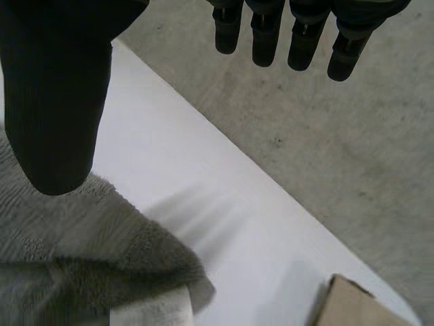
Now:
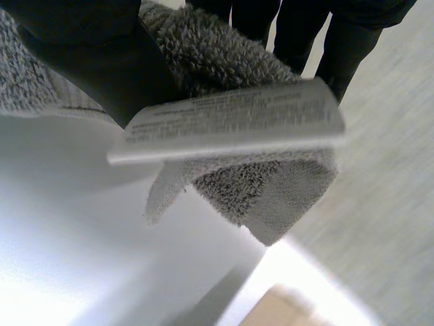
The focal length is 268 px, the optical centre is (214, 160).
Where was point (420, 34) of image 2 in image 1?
out of view
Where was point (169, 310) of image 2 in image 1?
[258, 301]
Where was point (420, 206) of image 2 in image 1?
out of view
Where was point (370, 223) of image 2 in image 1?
[408, 214]
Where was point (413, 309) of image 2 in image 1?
out of view
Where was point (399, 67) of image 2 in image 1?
out of view
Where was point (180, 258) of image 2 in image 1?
[253, 253]
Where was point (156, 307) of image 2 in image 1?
[248, 299]
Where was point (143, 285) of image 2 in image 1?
[232, 280]
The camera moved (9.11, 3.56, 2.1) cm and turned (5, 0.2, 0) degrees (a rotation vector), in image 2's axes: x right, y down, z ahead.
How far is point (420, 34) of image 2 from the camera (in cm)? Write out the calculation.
Match in image 1: out of view, so can't triangulate
Depth ≈ 42.3 cm
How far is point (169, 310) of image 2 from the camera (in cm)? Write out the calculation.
Match in image 1: (258, 301)
Lens distortion: small
Corrected for the turn = (258, 301) rotated by (-5, -0.2, 0) degrees = (259, 332)
Disparity in x = 259 - 169 = 90 px
Pixels from centre = 259 - 214 = 45 px
Depth = (focal length · move right - pixels from centre · move ahead) / disparity = (268 · 9.11 - 45 · 2.1) / 90 = (2441.48 - 94.5) / 90 = 2346.98 / 90 = 26.1 cm
